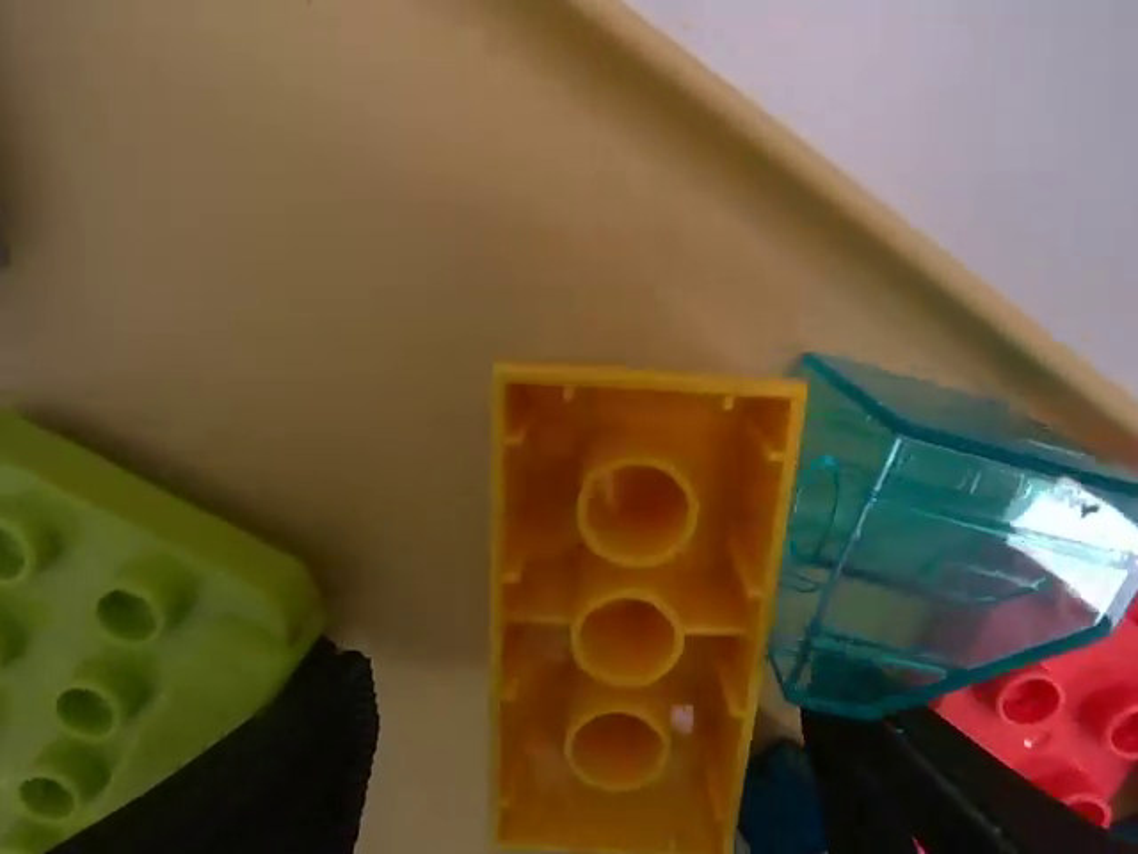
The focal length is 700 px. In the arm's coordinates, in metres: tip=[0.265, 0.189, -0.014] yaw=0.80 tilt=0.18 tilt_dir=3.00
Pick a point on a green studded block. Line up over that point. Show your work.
Green studded block: at (196, 552)
Going straight down, the gripper lands at: (587, 685)
Gap right in the picture ≈ -0.047 m
Gap up in the picture ≈ 0.023 m
Picture right, in the arm's axes = (cos(yaw), sin(yaw)) = (cos(0.80), sin(0.80)) = (0.697, 0.717)
Picture up, in the arm's axes = (-sin(yaw), cos(yaw)) = (-0.717, 0.697)
Move = gap right · picture right + gap up · picture up = -0.047 · (0.697, 0.717) + 0.023 · (-0.717, 0.697) = (-0.049, -0.018) m
Goal = tip + move = (0.265, 0.189) + (-0.049, -0.018) = (0.216, 0.171) m
Distance to move = √((-0.049)² + (-0.018)²) = 0.052 m
Lined up to begin with (within 0.02 m)? 0.052 ≥ 0.02, so no
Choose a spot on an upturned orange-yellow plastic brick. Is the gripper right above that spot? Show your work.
Upturned orange-yellow plastic brick: at (628, 548)
Going straight down, the gripper lands at: (587, 685)
Gap right in the picture ≈ 0.006 m
Gap up in the picture ≈ 0.028 m
Picture right, in the arm's axes = (cos(yaw), sin(yaw)) = (cos(0.80), sin(0.80)) = (0.697, 0.717)
Picture up, in the arm's axes = (-sin(yaw), cos(yaw)) = (-0.717, 0.697)
Move = gap right · picture right + gap up · picture up = 0.006 · (0.697, 0.717) + 0.028 · (-0.717, 0.697) = (-0.016, 0.024) m
Goal = tip + move = (0.265, 0.189) + (-0.016, 0.024) = (0.249, 0.213) m
Distance to move = √((-0.016)² + 0.024²) = 0.029 m
Lined up (within 0.02 m)? 0.029 ≥ 0.02, so no
